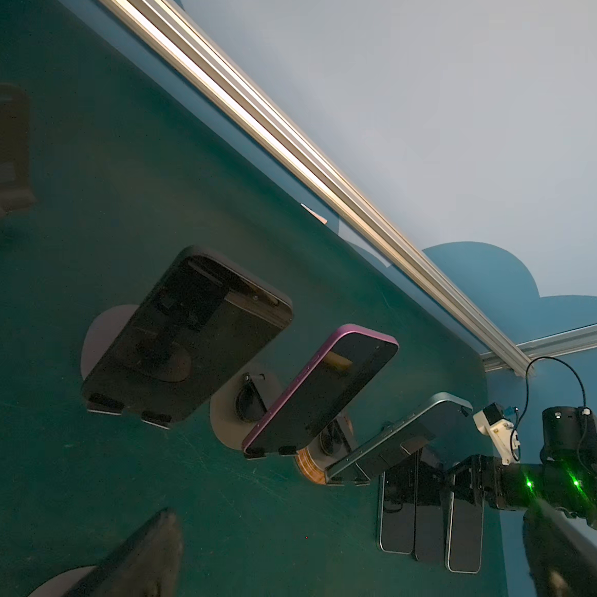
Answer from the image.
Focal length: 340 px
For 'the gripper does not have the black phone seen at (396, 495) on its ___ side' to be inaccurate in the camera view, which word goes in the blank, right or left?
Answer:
Right
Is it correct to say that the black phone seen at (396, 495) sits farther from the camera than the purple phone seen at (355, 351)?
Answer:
Yes
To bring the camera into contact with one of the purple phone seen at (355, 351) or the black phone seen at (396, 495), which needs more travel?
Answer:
The black phone
